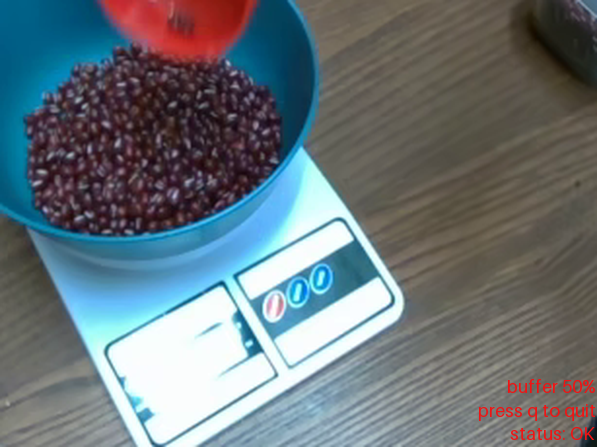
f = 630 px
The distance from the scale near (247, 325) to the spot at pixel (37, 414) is 4.4 inches.
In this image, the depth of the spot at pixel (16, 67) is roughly 12.4 inches.
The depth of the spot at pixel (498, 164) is 15.4 inches.
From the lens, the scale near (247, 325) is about 12.5 inches away.
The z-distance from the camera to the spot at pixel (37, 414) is 12.2 inches.
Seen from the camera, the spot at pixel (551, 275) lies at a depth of 14.3 inches.
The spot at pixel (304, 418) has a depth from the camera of 12.5 inches.
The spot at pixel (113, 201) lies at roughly 11.8 inches from the camera.
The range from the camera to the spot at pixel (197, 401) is 11.9 inches.
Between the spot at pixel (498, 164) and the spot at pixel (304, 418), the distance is 7.7 inches.
